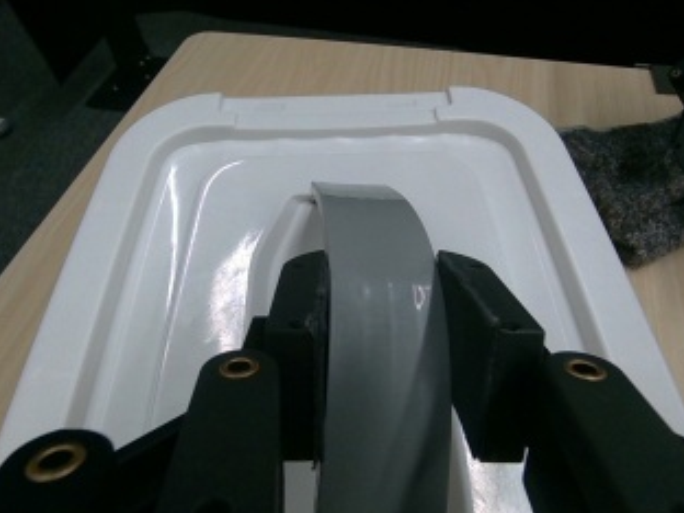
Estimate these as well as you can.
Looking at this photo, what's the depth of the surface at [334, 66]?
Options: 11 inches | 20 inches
20 inches
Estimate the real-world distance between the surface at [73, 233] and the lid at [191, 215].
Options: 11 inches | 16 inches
11 inches
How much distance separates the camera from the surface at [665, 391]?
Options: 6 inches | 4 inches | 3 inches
4 inches
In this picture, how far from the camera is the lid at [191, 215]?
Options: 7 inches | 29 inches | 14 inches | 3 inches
7 inches
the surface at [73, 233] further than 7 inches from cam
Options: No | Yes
Yes
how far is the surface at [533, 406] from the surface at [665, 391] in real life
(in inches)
2 inches.
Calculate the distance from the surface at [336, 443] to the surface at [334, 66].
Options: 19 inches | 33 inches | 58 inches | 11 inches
19 inches
